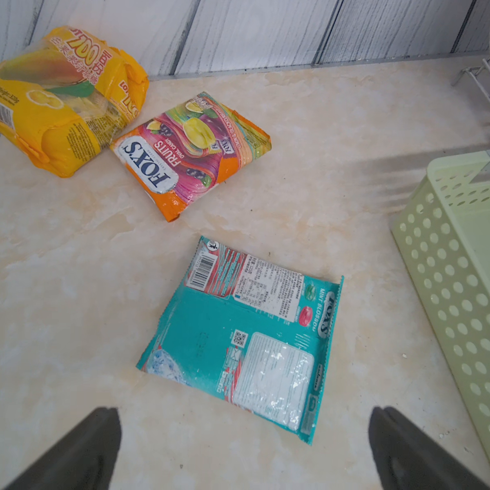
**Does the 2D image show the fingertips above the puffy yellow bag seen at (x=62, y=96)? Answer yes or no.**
no

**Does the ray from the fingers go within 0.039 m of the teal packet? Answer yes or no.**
no

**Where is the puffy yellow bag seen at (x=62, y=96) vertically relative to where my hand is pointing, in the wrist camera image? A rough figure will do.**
up 0.10 m

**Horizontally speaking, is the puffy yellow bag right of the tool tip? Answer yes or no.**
no

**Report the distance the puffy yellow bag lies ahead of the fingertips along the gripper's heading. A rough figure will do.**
about 0.29 m

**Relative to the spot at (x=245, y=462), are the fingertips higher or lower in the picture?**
higher

